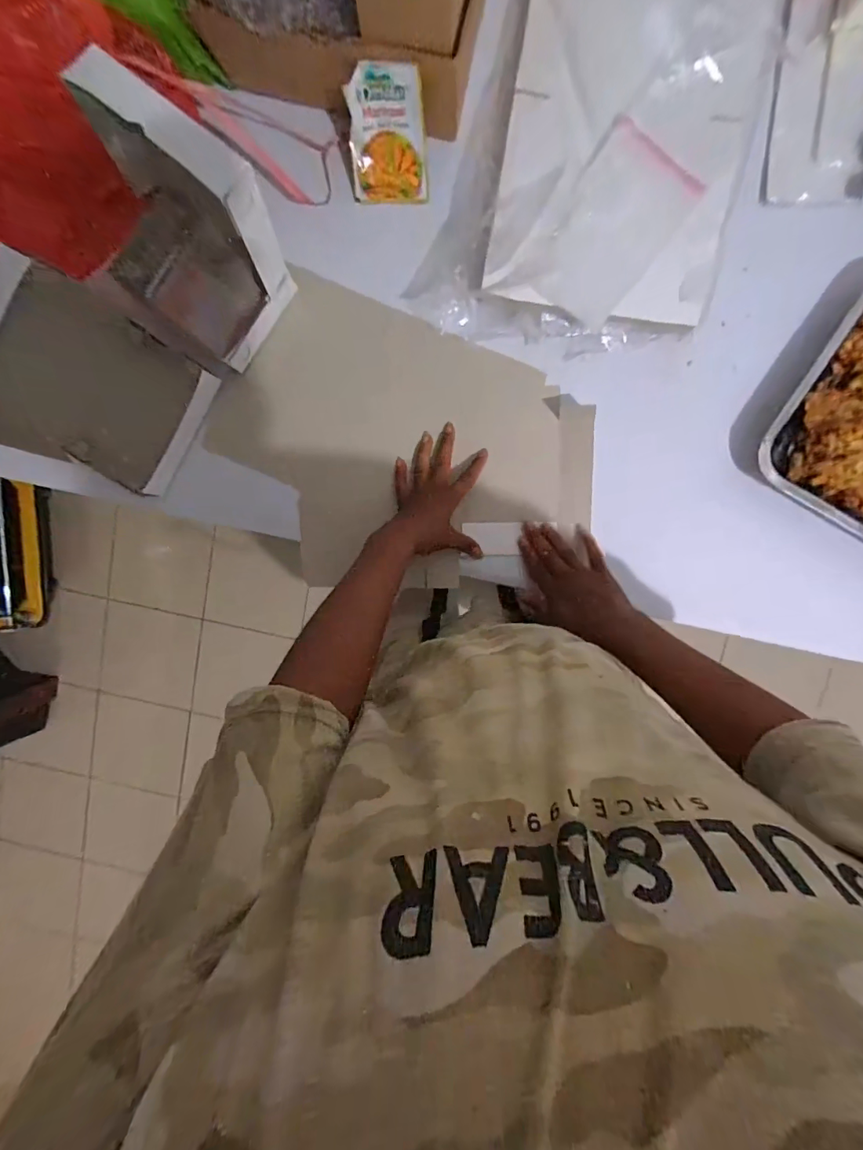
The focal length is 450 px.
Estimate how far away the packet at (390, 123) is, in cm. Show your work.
Opposite edges: (379, 61), (392, 204)
Actual span ~ 15.0 cm
Span in the image = sqrt((392 - 379)**2 + (204 - 61)**2) = 144 px
Distance from the camera = focal length * actual span / span in the image = 450 * 15.0 / 144 = 46.9 cm
